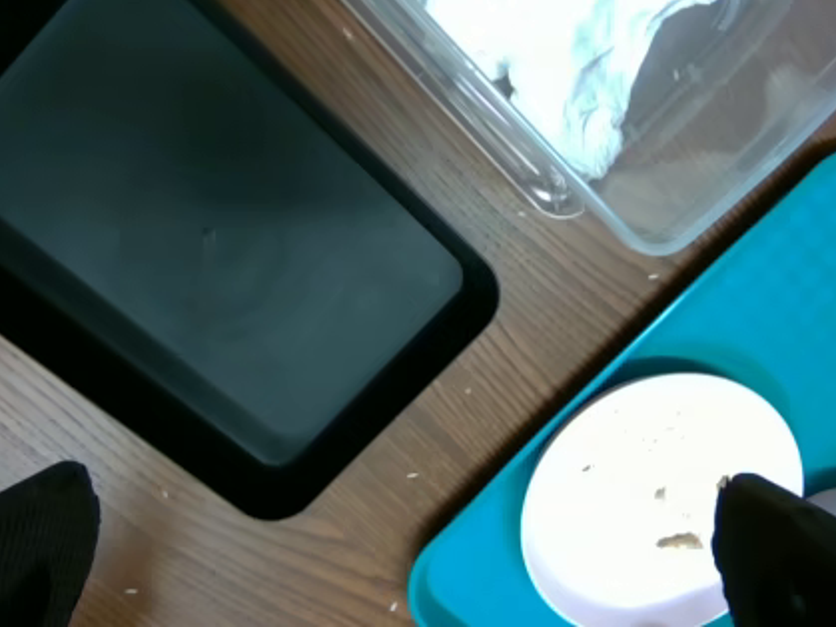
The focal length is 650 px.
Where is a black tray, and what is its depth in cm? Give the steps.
Location: (108, 176)
Edges: (41, 360), (302, 90)
Apparent size = √((302 − 41)² + (360 − 90)²) = 376 px
Physical size ≈ 20.2 cm
Depth = focal length × physical size / apparent size = 650 × 20.2 / 376 = 34.9 cm
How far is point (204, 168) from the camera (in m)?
0.339
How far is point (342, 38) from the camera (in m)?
0.333
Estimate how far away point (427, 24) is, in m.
0.332
